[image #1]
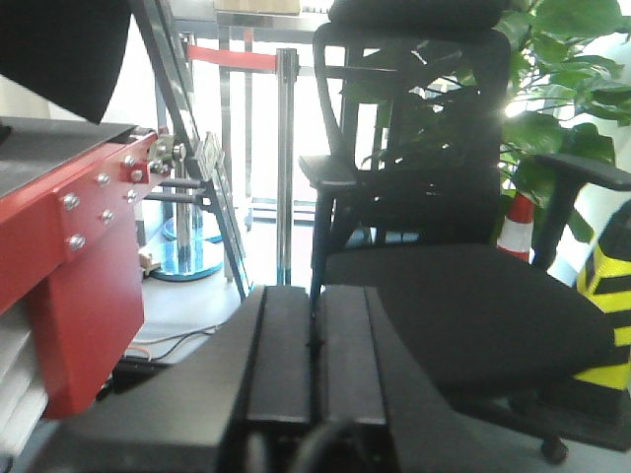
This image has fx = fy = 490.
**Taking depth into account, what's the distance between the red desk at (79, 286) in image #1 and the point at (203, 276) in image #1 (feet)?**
4.2ft.

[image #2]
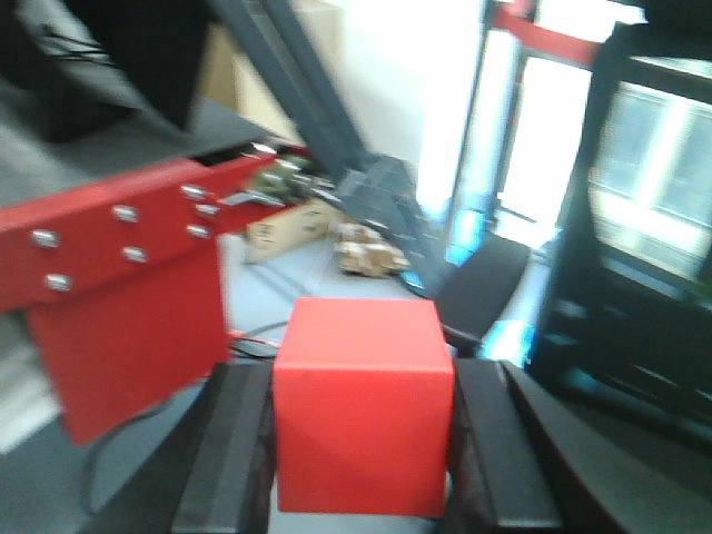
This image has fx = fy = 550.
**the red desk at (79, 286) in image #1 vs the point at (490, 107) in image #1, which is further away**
The point at (490, 107) in image #1.

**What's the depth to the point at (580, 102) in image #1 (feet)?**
4.9ft.

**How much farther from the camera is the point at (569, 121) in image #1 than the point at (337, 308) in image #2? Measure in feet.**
4.5ft.

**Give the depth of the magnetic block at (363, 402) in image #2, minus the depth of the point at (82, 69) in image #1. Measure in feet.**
-2.0ft.

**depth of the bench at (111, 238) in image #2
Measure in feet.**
1.8ft.

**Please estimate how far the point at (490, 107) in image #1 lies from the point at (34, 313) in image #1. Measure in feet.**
3.5ft.

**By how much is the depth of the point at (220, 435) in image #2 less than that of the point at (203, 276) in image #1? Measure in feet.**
6.0ft.

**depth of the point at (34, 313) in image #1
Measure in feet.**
2.0ft.

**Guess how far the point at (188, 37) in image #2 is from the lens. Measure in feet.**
2.0ft.

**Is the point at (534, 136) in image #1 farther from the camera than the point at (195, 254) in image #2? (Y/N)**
Y.

